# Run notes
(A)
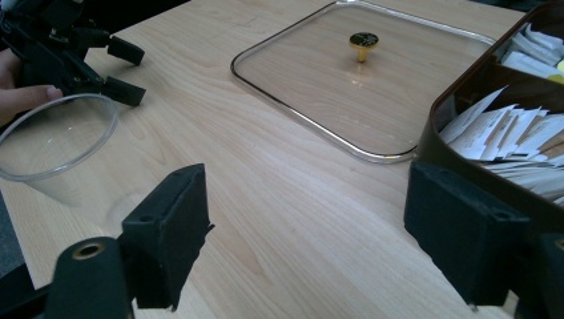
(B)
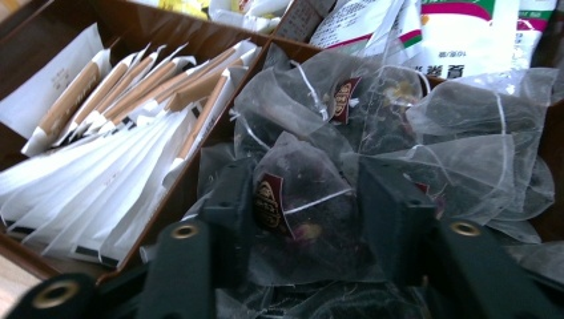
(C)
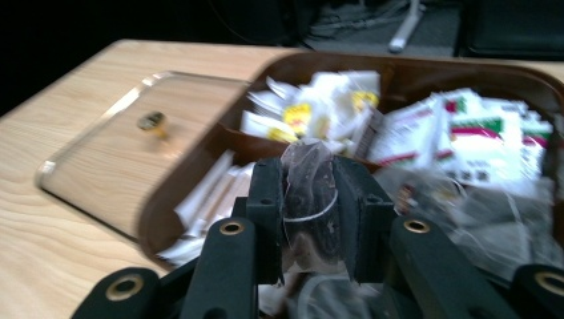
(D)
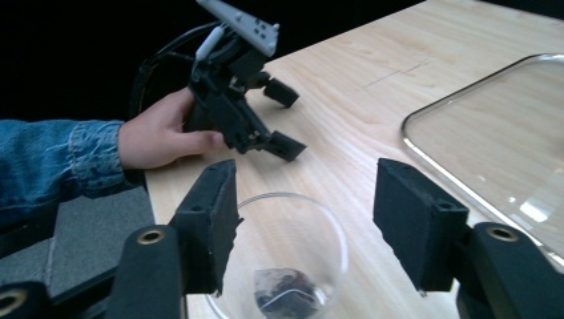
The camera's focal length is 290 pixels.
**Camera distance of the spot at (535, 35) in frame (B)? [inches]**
5.6 in

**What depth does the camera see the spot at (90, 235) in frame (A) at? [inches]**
8.9 in

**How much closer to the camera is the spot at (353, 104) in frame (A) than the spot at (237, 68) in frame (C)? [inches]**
6.0 in

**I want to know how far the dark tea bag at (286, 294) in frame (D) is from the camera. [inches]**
8.1 in

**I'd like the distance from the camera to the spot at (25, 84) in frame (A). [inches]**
12.1 in

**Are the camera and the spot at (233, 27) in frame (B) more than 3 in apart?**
Yes

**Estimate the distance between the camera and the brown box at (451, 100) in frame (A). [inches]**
8.3 in

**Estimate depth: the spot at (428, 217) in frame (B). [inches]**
2.5 in

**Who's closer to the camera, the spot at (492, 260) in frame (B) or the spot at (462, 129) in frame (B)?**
The spot at (492, 260) in frame (B)

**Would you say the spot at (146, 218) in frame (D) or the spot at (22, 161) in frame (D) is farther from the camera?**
The spot at (146, 218) in frame (D)

